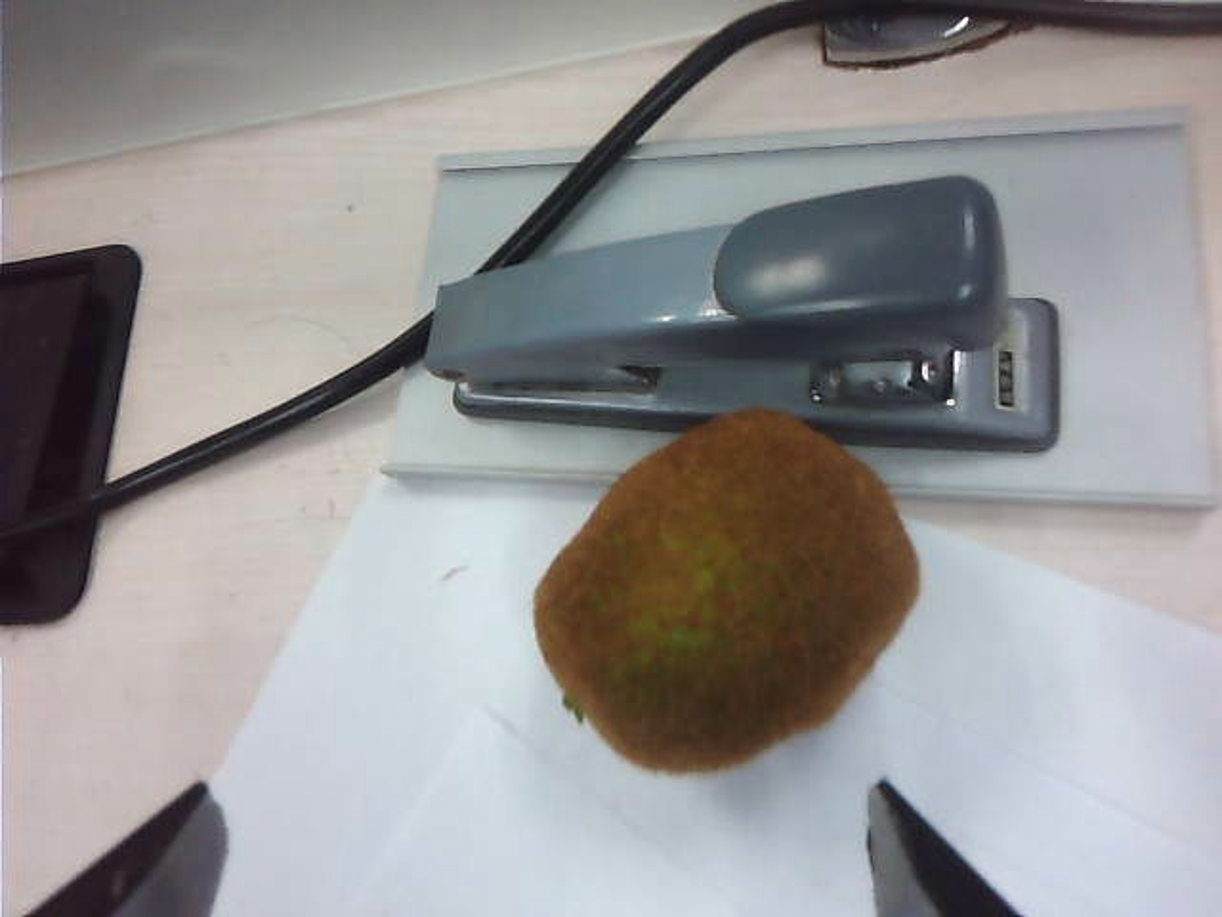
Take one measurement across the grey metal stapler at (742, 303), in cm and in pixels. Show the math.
True span ~ 13.3 cm
Edges: (440, 292), (1055, 316)
Span in pixels = sqrt((1055 - 440)**2 + (316 - 292)**2) = 615 px
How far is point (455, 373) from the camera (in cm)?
19.8
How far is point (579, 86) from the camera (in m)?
0.24
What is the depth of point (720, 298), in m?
0.16
